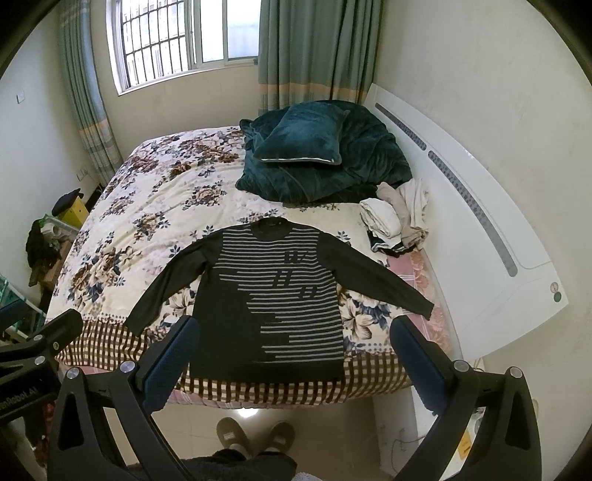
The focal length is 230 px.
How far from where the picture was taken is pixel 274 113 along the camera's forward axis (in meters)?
1.408

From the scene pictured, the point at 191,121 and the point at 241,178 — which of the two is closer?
the point at 241,178

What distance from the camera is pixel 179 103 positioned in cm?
159.3

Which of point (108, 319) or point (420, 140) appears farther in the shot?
point (420, 140)

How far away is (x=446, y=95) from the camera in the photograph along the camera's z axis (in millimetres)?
747

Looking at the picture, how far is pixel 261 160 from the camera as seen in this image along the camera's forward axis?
3.528ft

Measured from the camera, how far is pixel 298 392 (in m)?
0.629

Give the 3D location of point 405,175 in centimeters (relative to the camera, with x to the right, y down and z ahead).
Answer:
(59.3, -40.8, 106.2)

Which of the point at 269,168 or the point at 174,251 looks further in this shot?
the point at 269,168

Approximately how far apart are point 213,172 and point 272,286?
33.75 inches

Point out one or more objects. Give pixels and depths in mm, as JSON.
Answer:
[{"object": "white headboard", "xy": [462, 207], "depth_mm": 777}]

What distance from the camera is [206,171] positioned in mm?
1286

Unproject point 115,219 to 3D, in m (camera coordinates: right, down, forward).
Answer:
(-1.035, -0.187, 1.025)

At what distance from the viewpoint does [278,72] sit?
1429 mm

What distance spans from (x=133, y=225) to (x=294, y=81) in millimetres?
1638

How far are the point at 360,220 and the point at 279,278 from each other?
522 millimetres

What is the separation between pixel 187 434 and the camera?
32.29 inches

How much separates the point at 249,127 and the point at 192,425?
6.254ft
